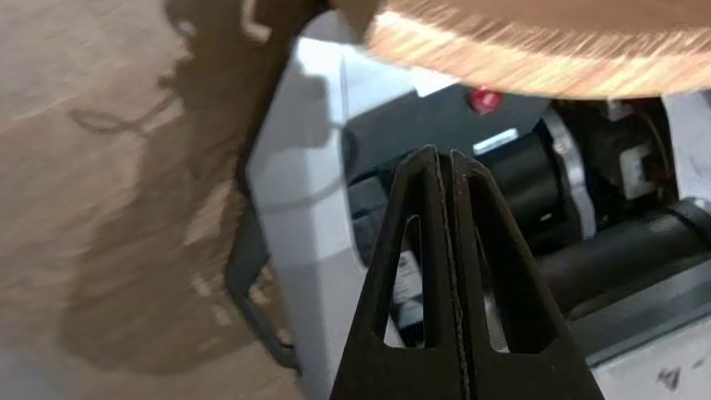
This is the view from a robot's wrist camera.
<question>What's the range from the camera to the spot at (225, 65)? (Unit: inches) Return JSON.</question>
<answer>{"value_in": 28.6}</answer>
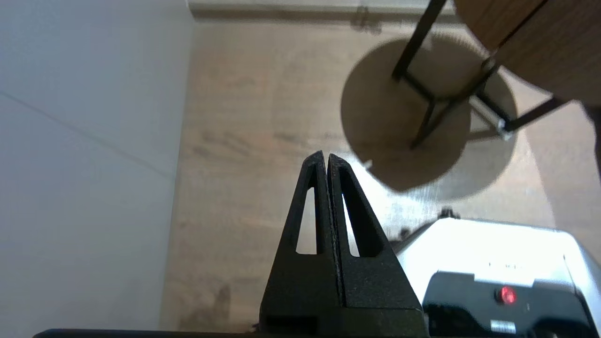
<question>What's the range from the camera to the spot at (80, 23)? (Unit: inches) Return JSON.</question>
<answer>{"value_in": 18.3}</answer>
